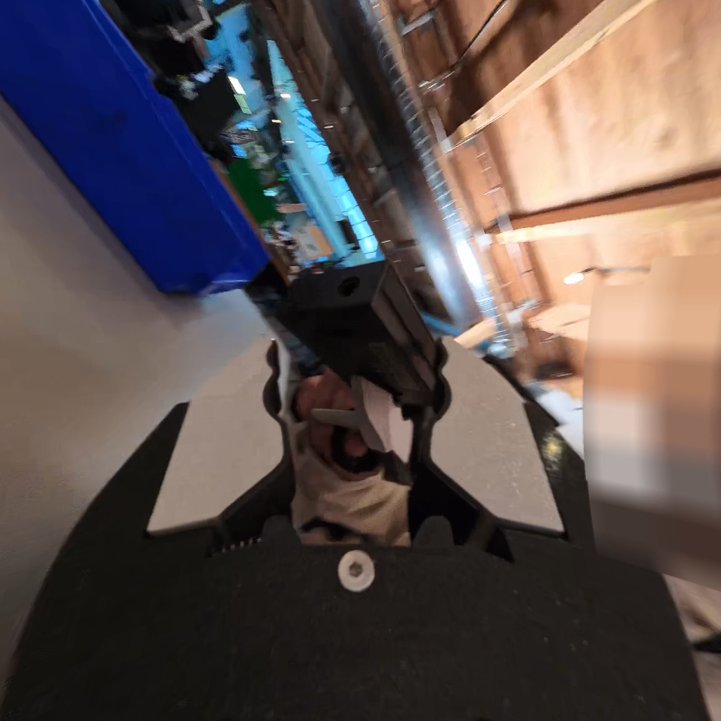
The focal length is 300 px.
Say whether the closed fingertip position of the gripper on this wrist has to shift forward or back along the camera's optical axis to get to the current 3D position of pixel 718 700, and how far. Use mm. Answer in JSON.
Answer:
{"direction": "forward", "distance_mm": 68}

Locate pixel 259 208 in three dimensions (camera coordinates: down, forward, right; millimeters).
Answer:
(-782, 1558, -521)

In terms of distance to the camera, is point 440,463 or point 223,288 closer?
point 440,463

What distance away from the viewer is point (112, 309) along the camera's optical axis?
229 mm

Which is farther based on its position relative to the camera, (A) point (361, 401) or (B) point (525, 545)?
(A) point (361, 401)

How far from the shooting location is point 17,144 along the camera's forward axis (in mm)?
237

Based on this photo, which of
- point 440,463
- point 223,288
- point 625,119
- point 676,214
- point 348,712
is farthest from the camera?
point 625,119

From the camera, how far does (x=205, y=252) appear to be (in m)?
0.30

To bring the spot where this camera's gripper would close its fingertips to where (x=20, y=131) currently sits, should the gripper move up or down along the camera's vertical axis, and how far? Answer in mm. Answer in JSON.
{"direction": "up", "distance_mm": 178}

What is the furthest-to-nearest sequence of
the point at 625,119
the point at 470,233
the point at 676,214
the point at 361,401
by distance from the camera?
the point at 470,233 → the point at 625,119 → the point at 676,214 → the point at 361,401

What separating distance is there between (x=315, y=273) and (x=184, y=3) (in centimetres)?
360.2

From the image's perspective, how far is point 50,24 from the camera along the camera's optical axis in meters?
0.24

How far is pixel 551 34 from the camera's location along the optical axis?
94.15 inches

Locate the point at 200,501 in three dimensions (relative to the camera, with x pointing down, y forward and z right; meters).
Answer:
(0.029, 0.063, -0.033)

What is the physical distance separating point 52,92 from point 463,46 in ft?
14.47

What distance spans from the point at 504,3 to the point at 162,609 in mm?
4071

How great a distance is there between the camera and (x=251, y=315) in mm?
599

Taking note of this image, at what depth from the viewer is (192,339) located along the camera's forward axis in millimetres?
319

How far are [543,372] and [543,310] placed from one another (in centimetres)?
94.6

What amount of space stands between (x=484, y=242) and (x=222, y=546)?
15.033 ft

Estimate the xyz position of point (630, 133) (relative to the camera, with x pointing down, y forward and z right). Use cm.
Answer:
(-171.9, 229.5, 205.0)

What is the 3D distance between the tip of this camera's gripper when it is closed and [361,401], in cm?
3.4

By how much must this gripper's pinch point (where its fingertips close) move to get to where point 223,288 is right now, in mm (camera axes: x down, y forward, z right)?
(-83, 248, -176)

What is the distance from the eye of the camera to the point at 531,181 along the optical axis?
3.34 m

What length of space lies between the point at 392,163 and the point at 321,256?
227.8 centimetres

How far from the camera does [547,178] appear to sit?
3.13 metres

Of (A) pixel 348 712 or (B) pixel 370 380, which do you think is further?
(B) pixel 370 380
